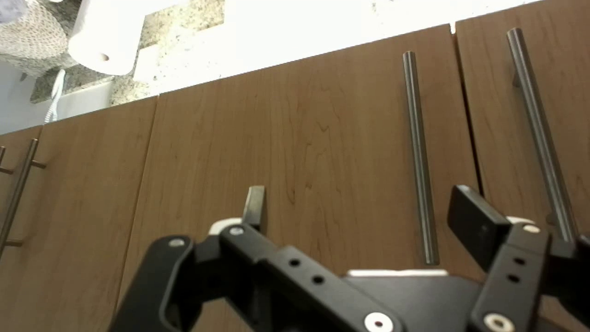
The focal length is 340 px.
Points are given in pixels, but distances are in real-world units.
| d(the spot at pixel (472,136), the spot at pixel (386,69)) | 12.5 cm |
| d(the spot at pixel (524,317), the spot at pixel (165,266)) | 9.0 cm |
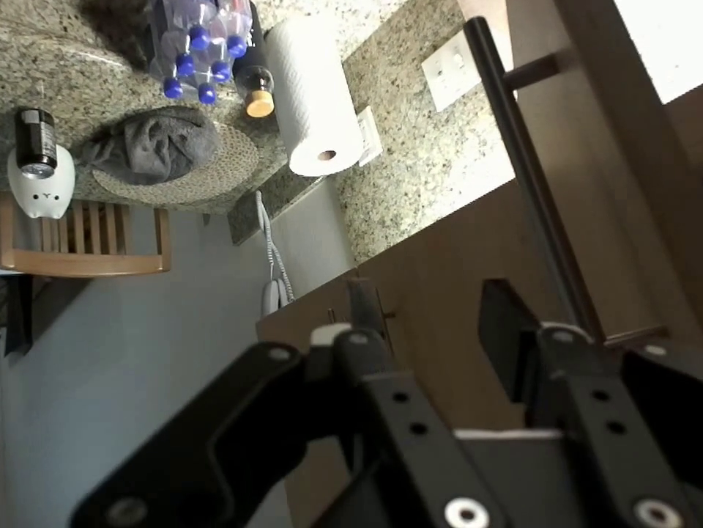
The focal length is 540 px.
| d(the spot at pixel (45,460), the spot at pixel (615,378)) | 327.6 cm |
| d(the spot at pixel (8,490), the spot at pixel (132,162)) | 314.2 cm |
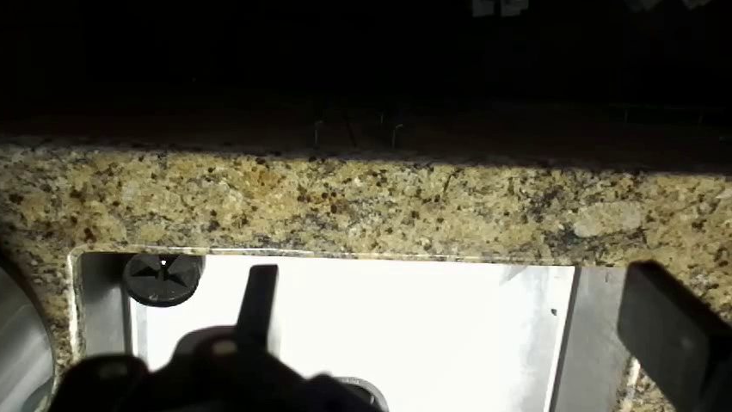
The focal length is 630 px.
| d(the spot at pixel (66,256), the spot at pixel (150,329)) | 21.2 cm |
| d(the spot at pixel (533,260), the spot at pixel (562,402)) | 30.0 cm |
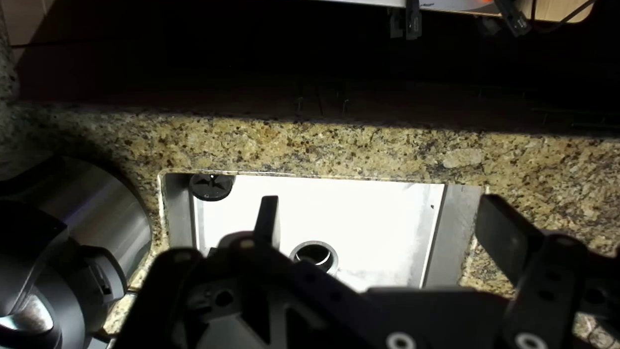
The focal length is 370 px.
| d(the spot at pixel (605,195), the spot at pixel (38,92)) | 90.2 cm |
| d(the spot at pixel (146,104), the spot at pixel (197,95)) | 10.5 cm |
